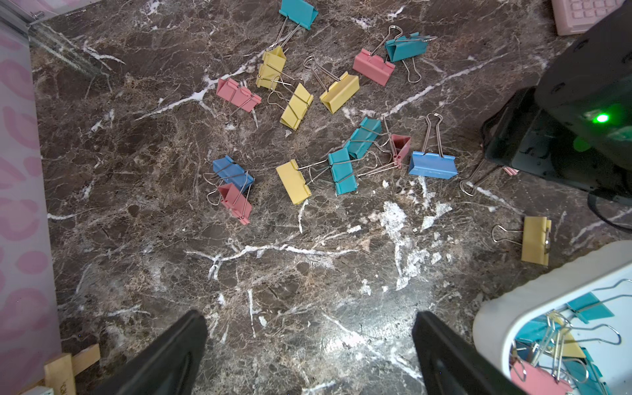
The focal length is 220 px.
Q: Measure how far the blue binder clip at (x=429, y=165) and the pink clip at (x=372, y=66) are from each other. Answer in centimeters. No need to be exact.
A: 14 cm
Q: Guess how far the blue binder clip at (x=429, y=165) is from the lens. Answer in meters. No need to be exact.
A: 0.27 m
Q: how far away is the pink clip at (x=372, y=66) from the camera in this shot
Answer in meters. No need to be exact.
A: 0.29 m
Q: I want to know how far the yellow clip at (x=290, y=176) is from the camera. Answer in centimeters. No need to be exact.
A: 28 cm
